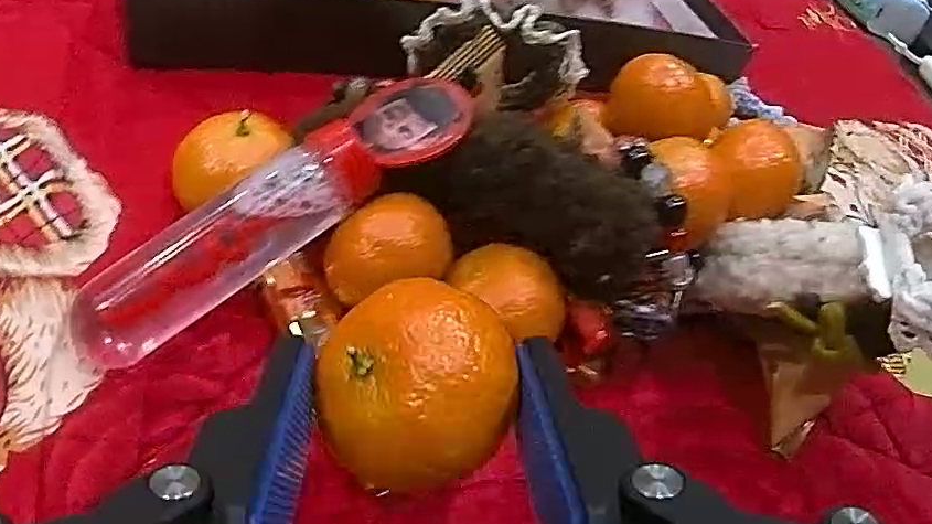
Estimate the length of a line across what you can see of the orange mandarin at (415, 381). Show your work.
Actual size ~ 3.7 cm
Edge pixels: (400, 279), (432, 490)
Size in the image = sqrt((432 - 400)**2 + (490 - 279)**2) = 213 px
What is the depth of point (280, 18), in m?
0.257
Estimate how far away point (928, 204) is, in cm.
14.2
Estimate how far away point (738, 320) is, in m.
0.212
